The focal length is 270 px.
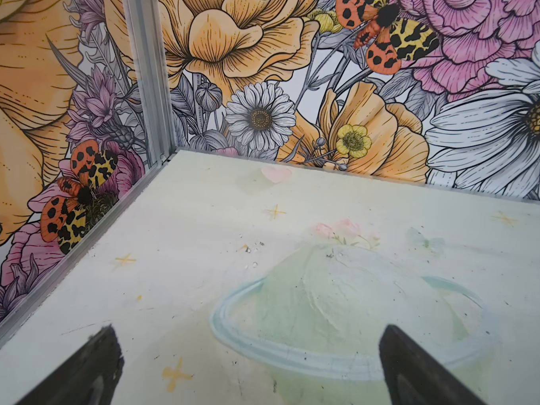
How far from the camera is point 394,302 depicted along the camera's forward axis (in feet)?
0.938

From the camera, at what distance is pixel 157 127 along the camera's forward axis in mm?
492

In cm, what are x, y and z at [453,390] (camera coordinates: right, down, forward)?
(4.4, 4.3, 7.1)

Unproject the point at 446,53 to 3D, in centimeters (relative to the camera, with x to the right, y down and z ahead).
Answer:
(24.6, -19.6, 38.6)

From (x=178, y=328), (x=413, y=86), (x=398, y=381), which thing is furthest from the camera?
(x=413, y=86)

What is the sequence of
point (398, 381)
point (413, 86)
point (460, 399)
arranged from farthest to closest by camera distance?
point (413, 86) > point (398, 381) > point (460, 399)

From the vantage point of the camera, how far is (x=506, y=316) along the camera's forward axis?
28.7 cm

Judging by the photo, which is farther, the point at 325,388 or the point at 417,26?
the point at 417,26

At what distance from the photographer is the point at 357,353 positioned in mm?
244

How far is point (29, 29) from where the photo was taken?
249mm

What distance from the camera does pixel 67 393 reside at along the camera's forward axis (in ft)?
0.217

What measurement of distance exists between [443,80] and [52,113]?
1.726 feet

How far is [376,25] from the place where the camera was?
0.380 meters

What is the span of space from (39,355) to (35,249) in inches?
5.40

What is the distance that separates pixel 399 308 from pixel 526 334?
112 millimetres

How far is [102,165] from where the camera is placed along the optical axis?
38.5cm

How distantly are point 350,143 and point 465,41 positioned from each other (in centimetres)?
19.5

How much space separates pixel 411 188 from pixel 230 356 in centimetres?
37.0

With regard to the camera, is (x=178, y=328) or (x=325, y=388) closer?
(x=325, y=388)

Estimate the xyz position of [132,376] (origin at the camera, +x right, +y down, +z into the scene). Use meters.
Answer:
(-0.111, 0.129, 0.211)

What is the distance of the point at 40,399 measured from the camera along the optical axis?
6.1 cm

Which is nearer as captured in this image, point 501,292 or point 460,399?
point 460,399

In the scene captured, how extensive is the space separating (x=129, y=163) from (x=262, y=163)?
235 mm
